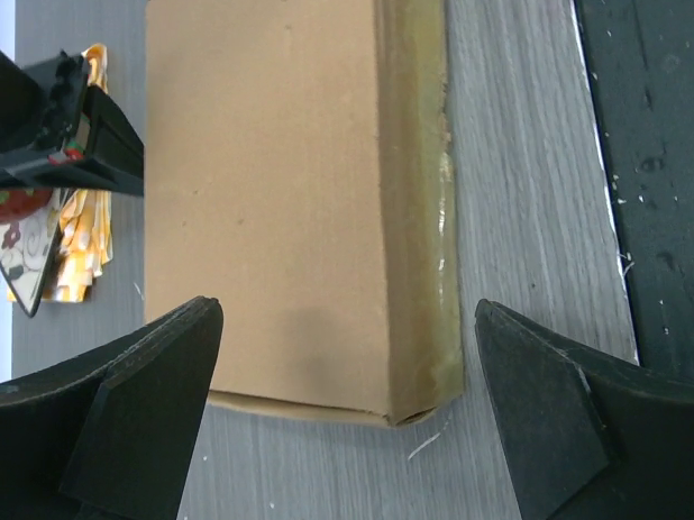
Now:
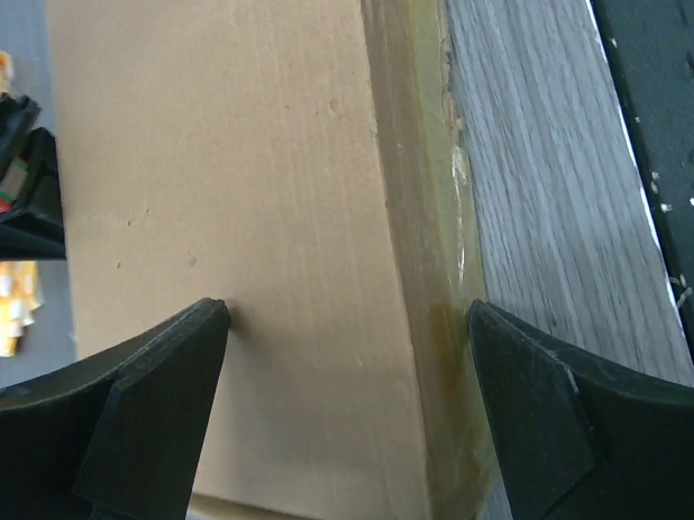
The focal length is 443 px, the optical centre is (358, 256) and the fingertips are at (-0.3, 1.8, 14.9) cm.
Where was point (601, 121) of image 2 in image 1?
[580, 134]
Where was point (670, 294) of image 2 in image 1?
[619, 266]
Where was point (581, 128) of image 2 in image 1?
[565, 138]
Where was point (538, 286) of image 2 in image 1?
[523, 257]
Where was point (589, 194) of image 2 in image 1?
[567, 189]
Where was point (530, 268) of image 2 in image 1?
[518, 243]
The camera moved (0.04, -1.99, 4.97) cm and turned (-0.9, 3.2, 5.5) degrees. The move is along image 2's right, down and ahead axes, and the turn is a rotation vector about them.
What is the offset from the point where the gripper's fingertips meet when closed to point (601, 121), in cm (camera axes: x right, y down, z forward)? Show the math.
Same point in image 1: (580, 134)
Lens distortion: small
Without the rotation = (580, 134) rotated by (0.9, -3.2, -5.5) degrees = (538, 110)
Shift in x = 538 - 601 = -63 px
Pixels from centre = 538 - 358 = 180 px
Depth = (focal length * move right - pixels from centre * move ahead) / shift = (443 * 0.04 - 180 * 4.97) / (-63) = (17.72 - 894.6) / (-63) = -876.88 / (-63) = 13.9 cm
Right of the camera = (x - centre x) * depth / focal length = (601 - 358) * 13.9 / 443 = 7.6 cm
Down from the camera = (y - centre y) * depth / focal length = (121 - 256) * 13.9 / 443 = -4.2 cm
From the fingertips = (right, down, depth) - fingertips = (7.6, -4.2, 13.9) - (-0.3, 1.8, 14.9) = (7.9, -6.0, -1.0) cm
Between the fingers? no
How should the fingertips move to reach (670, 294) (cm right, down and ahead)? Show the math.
Same point in image 1: (619, 266)
Lens distortion: small
Without the rotation = (619, 266) rotated by (0.9, -3.2, -5.5) degrees = (586, 236)
Shift in x = 586 - 670 = -84 px
Pixels from centre = 586 - 358 = 228 px
Depth = (focal length * move right - pixels from centre * move ahead) / shift = (443 * 0.04 - 228 * 4.97) / (-84) = (17.72 - 1133.16) / (-84) = -1115.44 / (-84) = 13.3 cm
Right of the camera ≈ 9.6 cm
Down from the camera ≈ 1.2 cm
From the fingertips = (right, down, depth) - fingertips = (9.6, 1.2, 13.3) - (-0.3, 1.8, 14.9) = (9.9, -0.6, -1.6) cm
Between the fingers? no
